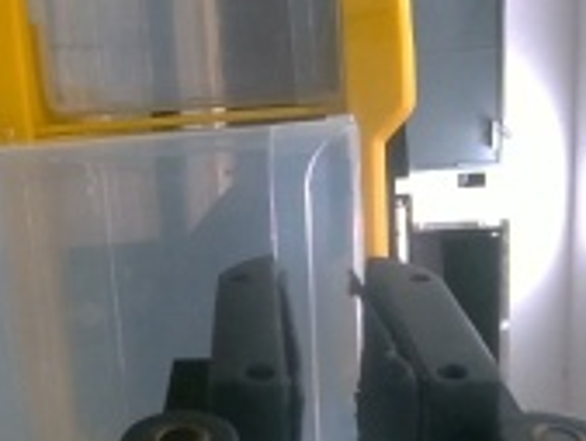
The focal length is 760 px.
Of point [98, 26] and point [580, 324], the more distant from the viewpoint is point [580, 324].
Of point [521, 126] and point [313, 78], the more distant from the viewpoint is point [521, 126].
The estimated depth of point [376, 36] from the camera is 18.8cm.
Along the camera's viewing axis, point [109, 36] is 20.1cm out.
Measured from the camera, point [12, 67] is 19.9cm away.
